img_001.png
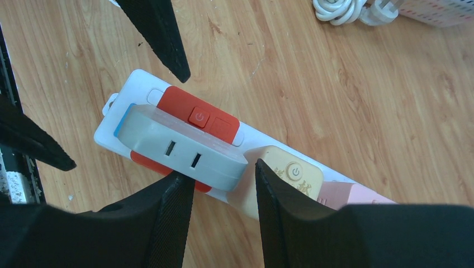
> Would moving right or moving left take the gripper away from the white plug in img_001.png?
right
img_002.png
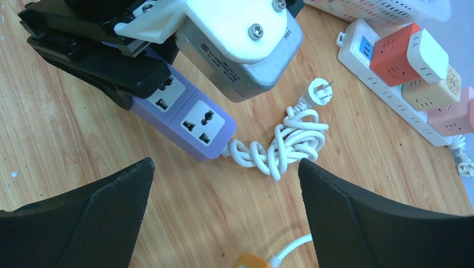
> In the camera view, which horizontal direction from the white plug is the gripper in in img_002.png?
left
